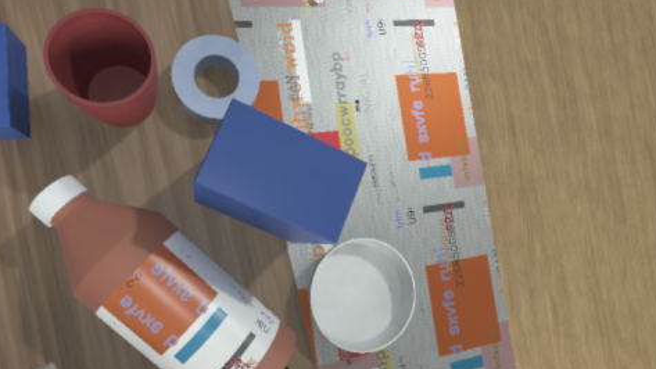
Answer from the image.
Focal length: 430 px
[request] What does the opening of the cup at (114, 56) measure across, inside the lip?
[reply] about 2.1 in
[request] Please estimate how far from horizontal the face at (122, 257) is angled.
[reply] about 6 deg
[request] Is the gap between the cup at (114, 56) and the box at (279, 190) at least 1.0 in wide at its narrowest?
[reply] yes
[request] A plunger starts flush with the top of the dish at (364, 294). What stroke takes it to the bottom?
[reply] about 0.7 in
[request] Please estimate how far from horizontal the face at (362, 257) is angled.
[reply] about 0 deg
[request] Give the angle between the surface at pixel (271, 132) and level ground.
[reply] about 0 deg
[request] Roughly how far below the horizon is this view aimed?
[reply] about 72 deg
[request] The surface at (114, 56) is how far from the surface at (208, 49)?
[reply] about 2.5 in
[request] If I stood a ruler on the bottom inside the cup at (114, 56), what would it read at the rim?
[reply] about 2.6 in
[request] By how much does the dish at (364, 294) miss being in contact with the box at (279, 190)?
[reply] about 0.8 in
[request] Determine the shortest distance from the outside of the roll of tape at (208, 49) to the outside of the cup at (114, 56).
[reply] about 0.4 in
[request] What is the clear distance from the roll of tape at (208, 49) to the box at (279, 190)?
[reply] about 0.6 in
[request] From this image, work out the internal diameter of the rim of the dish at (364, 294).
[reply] about 3.2 in
